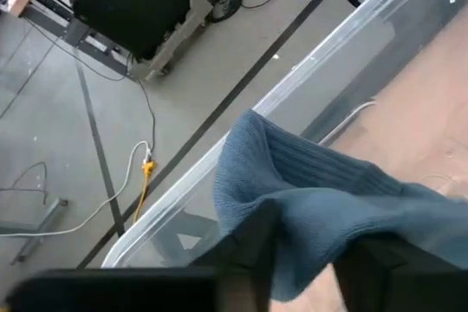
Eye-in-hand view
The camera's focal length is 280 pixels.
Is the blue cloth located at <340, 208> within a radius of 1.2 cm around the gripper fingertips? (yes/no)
No
